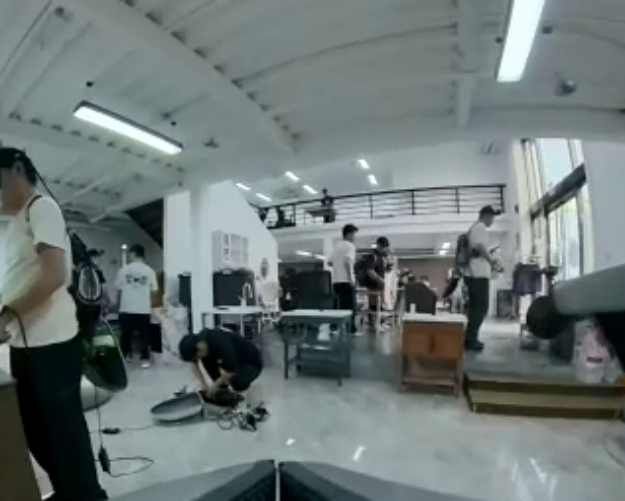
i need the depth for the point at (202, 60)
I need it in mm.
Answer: 2171mm
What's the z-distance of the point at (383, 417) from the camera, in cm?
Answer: 223.5cm
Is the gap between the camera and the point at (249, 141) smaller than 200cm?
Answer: Nope
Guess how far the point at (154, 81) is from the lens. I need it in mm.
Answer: 2351mm
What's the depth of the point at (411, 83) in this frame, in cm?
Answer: 262.0cm
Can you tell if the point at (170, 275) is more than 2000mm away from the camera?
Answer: Yep
